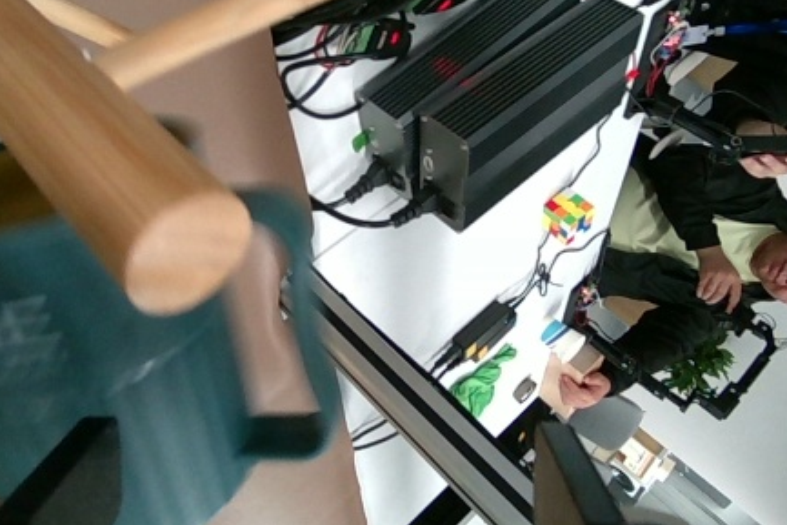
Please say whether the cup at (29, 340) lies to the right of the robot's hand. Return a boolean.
False
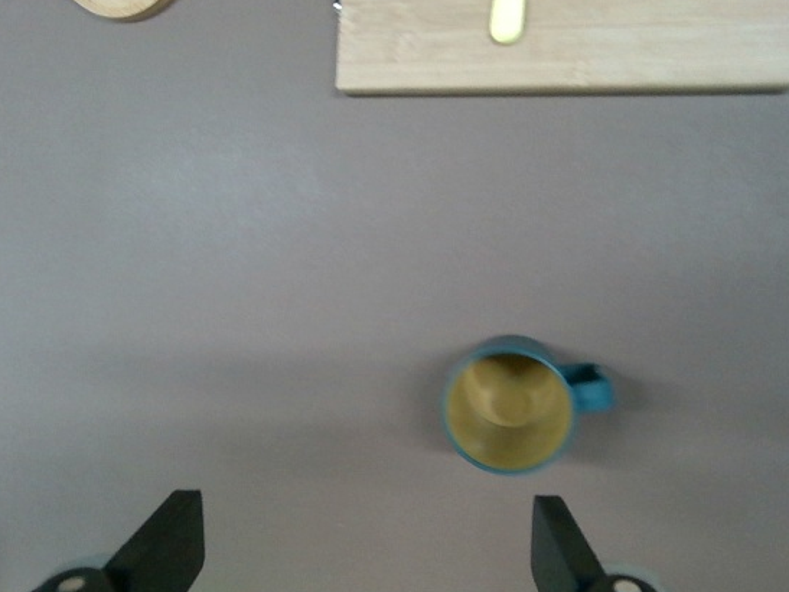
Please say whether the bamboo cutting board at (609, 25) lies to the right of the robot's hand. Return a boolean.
True
